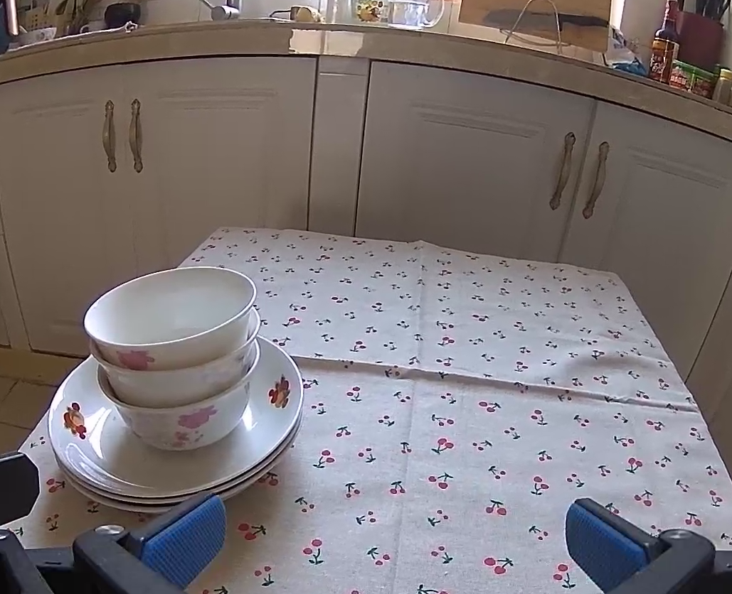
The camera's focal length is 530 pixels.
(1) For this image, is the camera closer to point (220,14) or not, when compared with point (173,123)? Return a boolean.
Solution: false
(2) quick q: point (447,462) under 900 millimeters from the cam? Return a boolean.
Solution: true
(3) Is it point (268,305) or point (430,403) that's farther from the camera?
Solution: It would be point (268,305).
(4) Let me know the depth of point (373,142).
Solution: 883 millimeters or so.
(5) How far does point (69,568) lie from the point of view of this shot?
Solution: Looks like 79 millimeters.
